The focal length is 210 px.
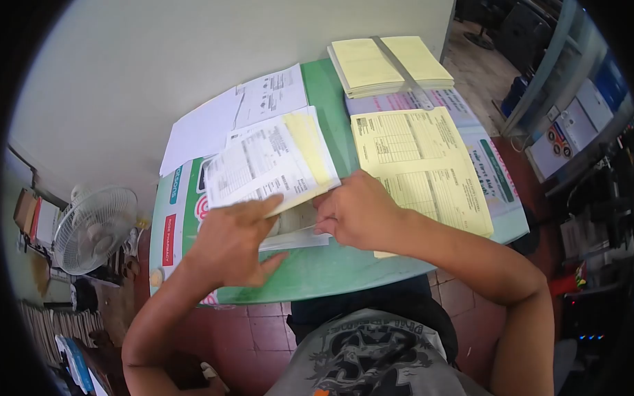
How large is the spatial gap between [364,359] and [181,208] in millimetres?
487

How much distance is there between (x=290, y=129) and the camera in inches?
16.18

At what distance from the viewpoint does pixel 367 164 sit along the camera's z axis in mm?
355

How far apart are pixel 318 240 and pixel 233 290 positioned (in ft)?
0.595

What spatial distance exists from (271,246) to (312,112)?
0.283 metres

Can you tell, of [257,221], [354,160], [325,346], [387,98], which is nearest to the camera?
[257,221]

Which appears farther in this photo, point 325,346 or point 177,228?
point 177,228

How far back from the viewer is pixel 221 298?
0.329 meters

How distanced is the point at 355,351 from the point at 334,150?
0.359m

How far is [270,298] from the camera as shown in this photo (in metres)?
0.318

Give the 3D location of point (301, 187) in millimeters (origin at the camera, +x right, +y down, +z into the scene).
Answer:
(-26, -18, 354)

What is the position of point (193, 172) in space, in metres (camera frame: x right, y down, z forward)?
(-0.316, -0.068, 0.471)

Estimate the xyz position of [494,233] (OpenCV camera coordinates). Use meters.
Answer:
(0.309, 0.059, 0.268)

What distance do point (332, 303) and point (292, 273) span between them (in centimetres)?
18.3

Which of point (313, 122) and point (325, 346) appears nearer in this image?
point (325, 346)

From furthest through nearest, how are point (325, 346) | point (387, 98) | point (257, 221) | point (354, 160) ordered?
point (387, 98)
point (354, 160)
point (325, 346)
point (257, 221)

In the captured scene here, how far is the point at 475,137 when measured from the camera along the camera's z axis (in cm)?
35.4

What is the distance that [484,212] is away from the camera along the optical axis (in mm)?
272

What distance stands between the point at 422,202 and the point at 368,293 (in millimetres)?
242

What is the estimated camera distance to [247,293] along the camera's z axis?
1.074 feet

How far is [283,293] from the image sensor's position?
318 mm

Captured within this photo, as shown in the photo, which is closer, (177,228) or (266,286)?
(266,286)

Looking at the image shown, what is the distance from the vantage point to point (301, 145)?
1.276 ft
